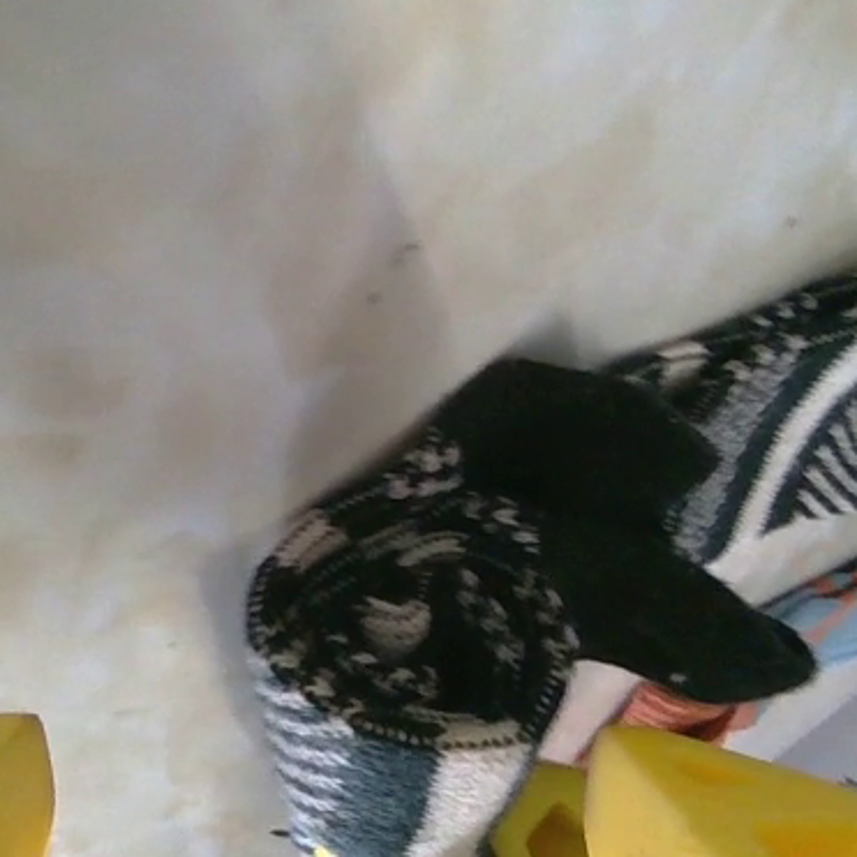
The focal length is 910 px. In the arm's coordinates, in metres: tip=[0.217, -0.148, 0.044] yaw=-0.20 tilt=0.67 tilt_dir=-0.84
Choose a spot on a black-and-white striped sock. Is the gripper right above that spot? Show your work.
Black-and-white striped sock: at (398, 647)
Spot straight below the gripper: (175, 539)
Offset right in the picture ≈ 0.018 m
Offset up in the picture ≈ -0.009 m
Picture right, in the arm's axes = (cos(yaw), sin(yaw)) = (cos(-0.20), sin(-0.20)) = (0.980, -0.199)
Picture up, in the arm's axes = (-sin(yaw), cos(yaw)) = (0.199, 0.980)
Move = offset right · picture right + offset up · picture up = 0.018 · (0.980, -0.199) + (-0.009) · (0.199, 0.980) = (0.016, -0.012) m
Target = tip + move = (0.217, -0.148) + (0.016, -0.012) = (0.233, -0.160) m
Distance to move = √(0.016² + (-0.012)²) = 0.02000 m
Lined up (within 0.02 m)? 0.02000 ≥ 0.02, so no
